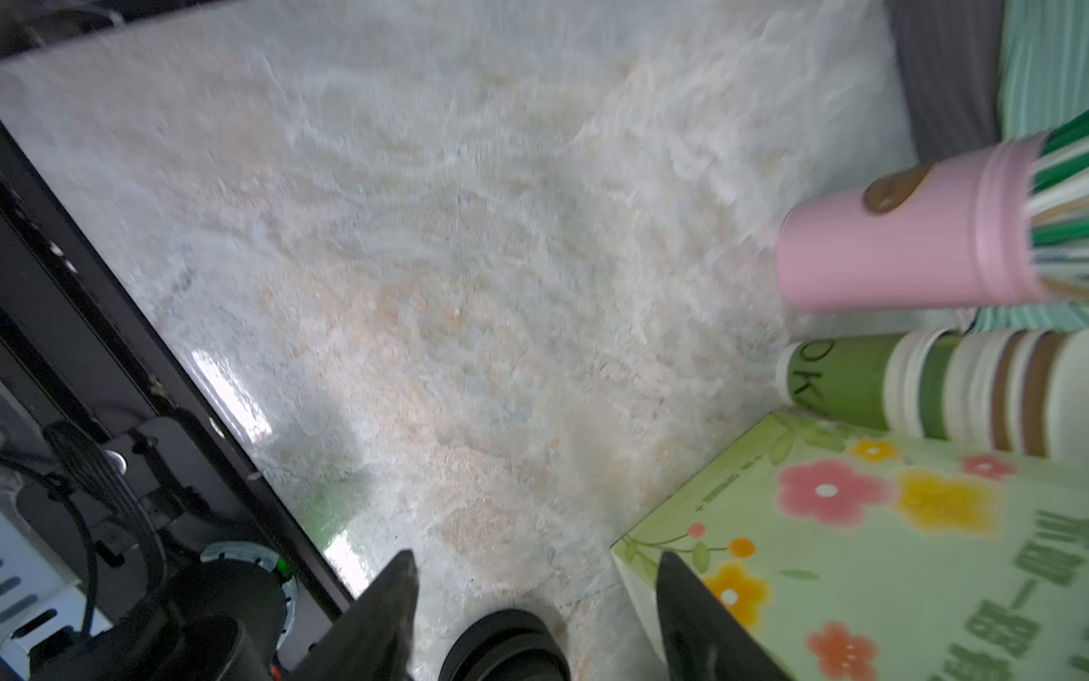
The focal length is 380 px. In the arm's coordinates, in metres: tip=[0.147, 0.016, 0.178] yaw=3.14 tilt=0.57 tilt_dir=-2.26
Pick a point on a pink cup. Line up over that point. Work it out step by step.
Pink cup: pixel (939, 251)
Where the gripper would land: (439, 418)
Offset right in the image ≈ 0.323 m
Offset up in the image ≈ 0.106 m
Image right, in the arm's axes = (cos(yaw), sin(yaw)) = (cos(3.14), sin(3.14)) = (-1.000, 0.002)
Image up, in the arm's axes = (-sin(yaw), cos(yaw)) = (-0.002, -1.000)
Move = offset right × image right + offset up × image up = 0.323 × (-1.000, 0.002) + 0.106 × (-0.002, -1.000) = (-0.323, -0.105) m
Goal = tip + move = (0.147, 0.016) + (-0.323, -0.105) = (-0.176, -0.089) m
Distance to move = √((-0.323)² + (-0.105)²) = 0.340 m
Lined up before the move (within 0.02 m)? 0.340 ≥ 0.02, so no
